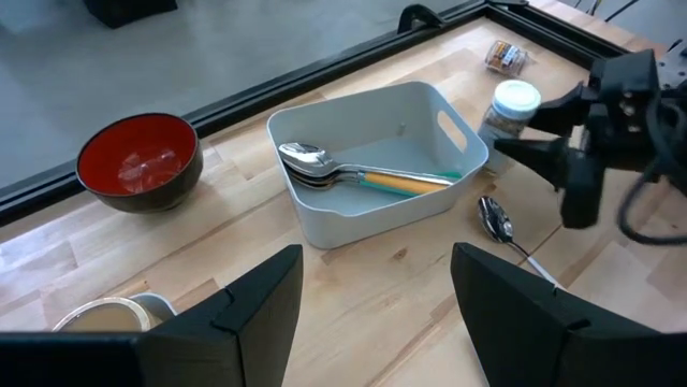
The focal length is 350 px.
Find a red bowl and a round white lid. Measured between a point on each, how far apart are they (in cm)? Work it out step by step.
Red bowl: pixel (140, 162), depth ≈ 37.2 cm
Round white lid: pixel (516, 102), depth ≈ 34.3 cm
Gap across the image ≈ 39.6 cm
Depth gap = 37.2 − 34.3 = 2.9 cm
Distance = √(gap across the image² + depth gap²) = √(39.6² + 2.9²) = 39.7 cm
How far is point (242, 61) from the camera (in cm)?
213.7
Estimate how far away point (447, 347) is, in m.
0.304
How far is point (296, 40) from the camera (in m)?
2.294
